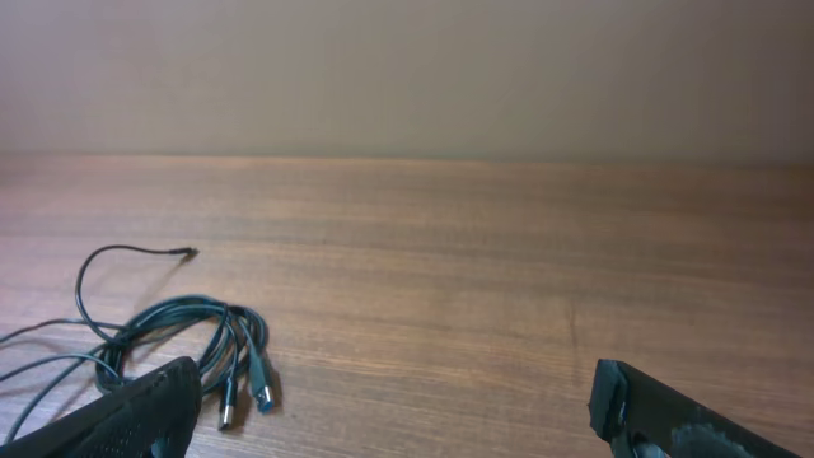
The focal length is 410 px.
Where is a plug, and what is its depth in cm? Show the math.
Pixel: (261, 381)
Endpoints: (259, 353), (263, 412)
Size in the image = sqrt((263 - 259)^2 + (412 - 353)^2) = 59 px
Physical size: about 4.2 cm
Depth = focal length * physical size / size in the image = 410 * 4.2 / 59 = 29.2 cm
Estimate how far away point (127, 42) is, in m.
0.60
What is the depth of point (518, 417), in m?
0.26
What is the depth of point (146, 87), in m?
0.64
